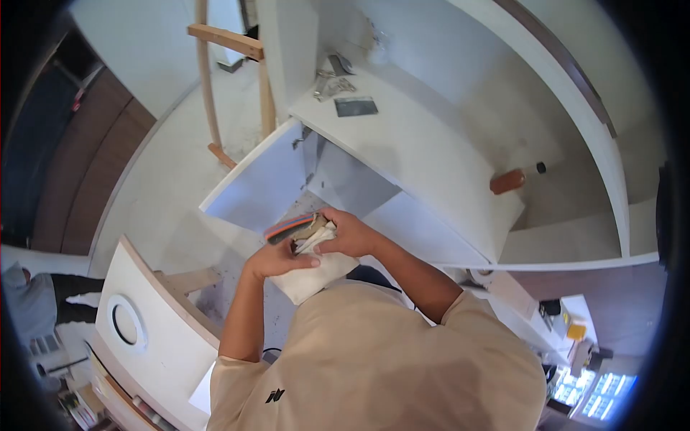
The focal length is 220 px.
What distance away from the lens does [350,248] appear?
1.265 ft

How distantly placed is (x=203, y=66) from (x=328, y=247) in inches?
36.40

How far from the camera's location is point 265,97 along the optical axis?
598 mm

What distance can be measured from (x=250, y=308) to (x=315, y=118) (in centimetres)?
48.4

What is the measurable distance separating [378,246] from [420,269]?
90 millimetres

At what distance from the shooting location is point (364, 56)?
60.6 centimetres

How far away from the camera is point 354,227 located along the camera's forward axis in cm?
39.6

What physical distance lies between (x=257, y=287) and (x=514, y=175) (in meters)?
0.71

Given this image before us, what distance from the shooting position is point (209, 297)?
122.4 centimetres

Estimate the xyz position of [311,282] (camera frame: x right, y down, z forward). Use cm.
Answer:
(-5.2, 13.2, 43.3)

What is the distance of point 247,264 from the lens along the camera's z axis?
1.245ft

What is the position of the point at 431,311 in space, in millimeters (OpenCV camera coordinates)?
(180, 179, 370)

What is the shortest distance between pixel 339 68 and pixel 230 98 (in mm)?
1348

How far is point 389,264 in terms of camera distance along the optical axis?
0.38 m

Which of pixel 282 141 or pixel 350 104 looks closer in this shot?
pixel 350 104

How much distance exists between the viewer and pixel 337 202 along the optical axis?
1.29m

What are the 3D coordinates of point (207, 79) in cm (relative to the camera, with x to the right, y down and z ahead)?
(-56.2, -60.1, 69.8)

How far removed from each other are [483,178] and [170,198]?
1730mm

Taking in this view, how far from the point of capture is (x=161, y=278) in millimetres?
689
